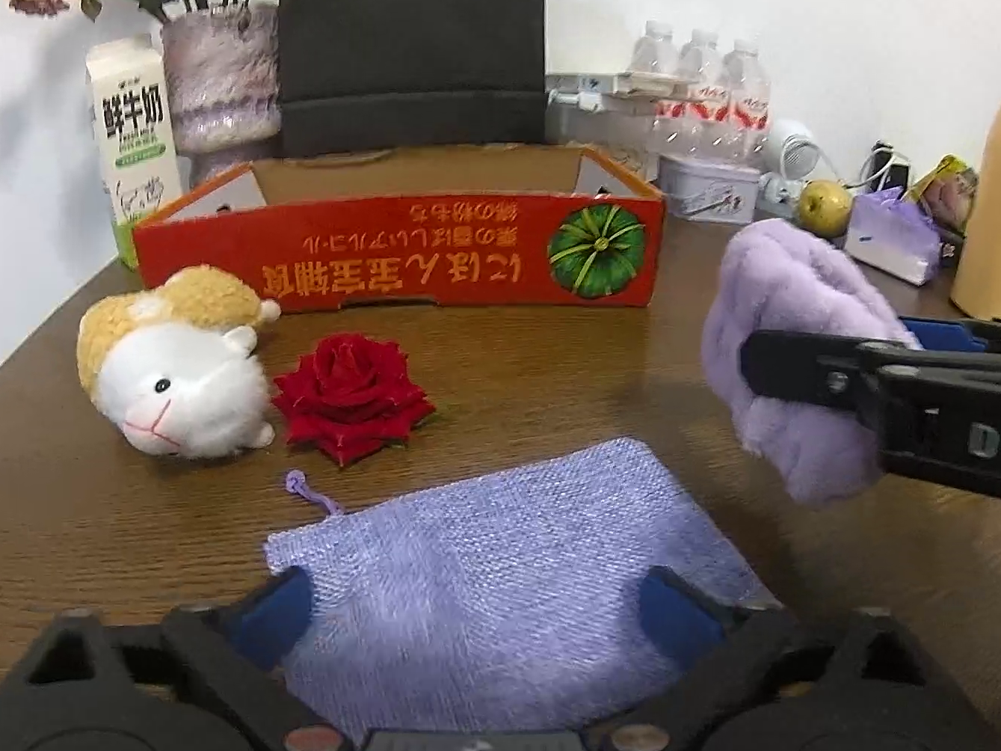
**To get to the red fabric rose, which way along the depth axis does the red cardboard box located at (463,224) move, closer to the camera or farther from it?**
closer

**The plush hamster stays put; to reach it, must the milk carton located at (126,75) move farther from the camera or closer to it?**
closer

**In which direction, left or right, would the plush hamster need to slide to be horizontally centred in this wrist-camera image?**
right

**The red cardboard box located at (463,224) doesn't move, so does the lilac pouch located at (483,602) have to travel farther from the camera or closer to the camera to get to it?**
farther

